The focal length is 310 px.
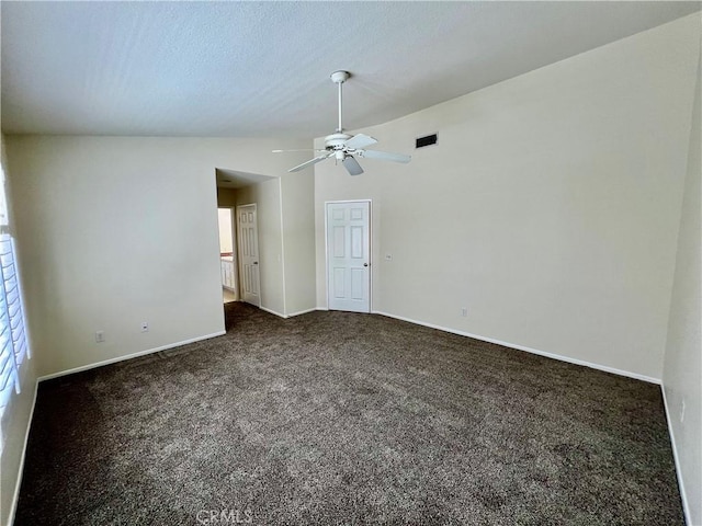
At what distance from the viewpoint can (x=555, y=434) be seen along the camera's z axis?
234 cm

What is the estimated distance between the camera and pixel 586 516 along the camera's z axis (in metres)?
1.68

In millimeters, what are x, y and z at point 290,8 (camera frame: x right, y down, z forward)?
(-360, -1508, 1856)

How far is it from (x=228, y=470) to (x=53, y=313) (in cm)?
292

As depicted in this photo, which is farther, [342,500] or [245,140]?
[245,140]

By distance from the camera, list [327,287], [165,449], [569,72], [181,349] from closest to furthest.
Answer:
[165,449] → [569,72] → [181,349] → [327,287]

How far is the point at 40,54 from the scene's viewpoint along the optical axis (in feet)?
6.17

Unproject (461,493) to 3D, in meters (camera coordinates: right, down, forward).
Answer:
(0.65, 1.35, 1.84)

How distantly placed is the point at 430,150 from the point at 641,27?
228 centimetres

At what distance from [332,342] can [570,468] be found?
2.79 metres

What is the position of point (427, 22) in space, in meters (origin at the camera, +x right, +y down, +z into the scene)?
(0.52, -1.66, 2.16)

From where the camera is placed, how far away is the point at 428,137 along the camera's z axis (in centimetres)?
447

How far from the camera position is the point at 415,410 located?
2670mm

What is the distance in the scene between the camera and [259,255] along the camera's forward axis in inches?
236

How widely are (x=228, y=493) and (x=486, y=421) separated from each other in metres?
1.92

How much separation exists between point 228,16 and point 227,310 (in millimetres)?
5045

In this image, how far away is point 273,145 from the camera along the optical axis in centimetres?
496

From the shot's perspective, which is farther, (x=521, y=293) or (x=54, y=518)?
(x=521, y=293)

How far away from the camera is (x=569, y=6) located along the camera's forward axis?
2.19 metres

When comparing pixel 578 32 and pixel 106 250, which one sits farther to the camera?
pixel 106 250

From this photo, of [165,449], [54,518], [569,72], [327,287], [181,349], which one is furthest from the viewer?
[327,287]

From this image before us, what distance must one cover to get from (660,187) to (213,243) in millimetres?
5038

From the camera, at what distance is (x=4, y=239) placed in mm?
2361
